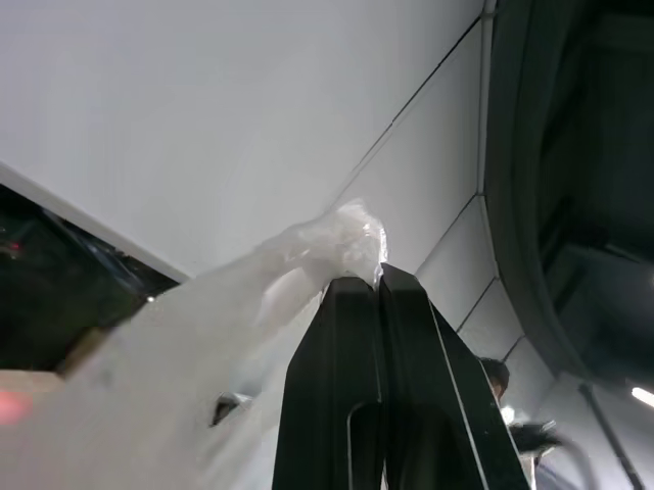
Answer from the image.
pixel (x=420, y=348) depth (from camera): 7 centimeters
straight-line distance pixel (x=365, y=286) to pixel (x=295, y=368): 3 centimeters
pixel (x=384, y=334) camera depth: 7 centimeters
